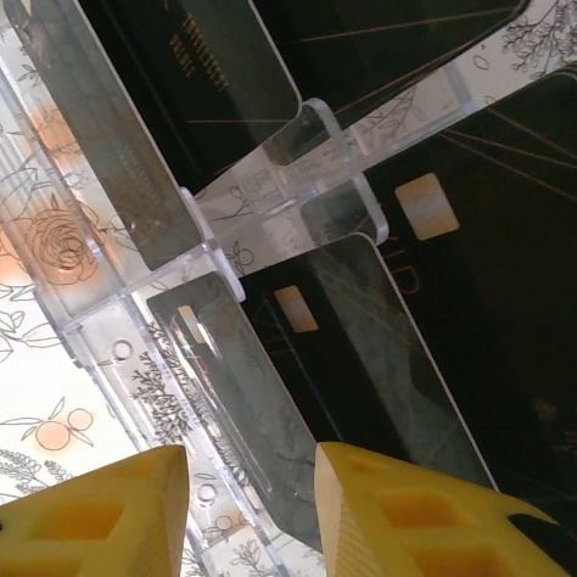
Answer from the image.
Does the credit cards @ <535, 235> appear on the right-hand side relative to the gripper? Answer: yes
